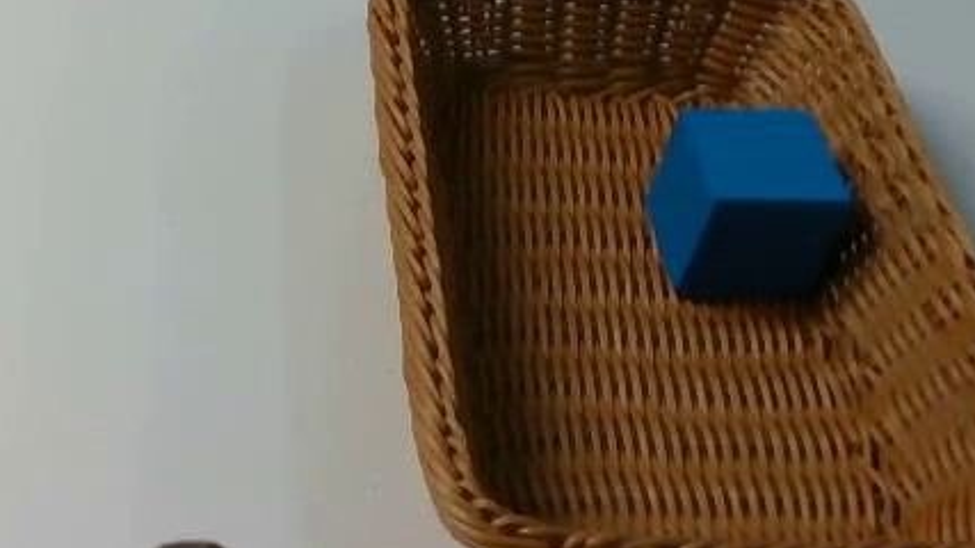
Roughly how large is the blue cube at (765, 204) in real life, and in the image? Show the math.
Actual size ≈ 7.6 cm
Edge pixels: (649, 204), (855, 204)
Apparent size = 855 - 649 = 206 px
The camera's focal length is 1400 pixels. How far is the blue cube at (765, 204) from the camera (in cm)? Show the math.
Distance = focal length × actual size / apparent size = 1400 × 7.6 / 206 = 51.7 cm
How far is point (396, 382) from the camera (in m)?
0.502
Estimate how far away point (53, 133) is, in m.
0.572
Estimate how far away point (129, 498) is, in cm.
45.9
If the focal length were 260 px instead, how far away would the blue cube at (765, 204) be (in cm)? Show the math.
Distance = focal length × actual size / apparent size = 260 × 7.6 / 206 = 9.6 cm
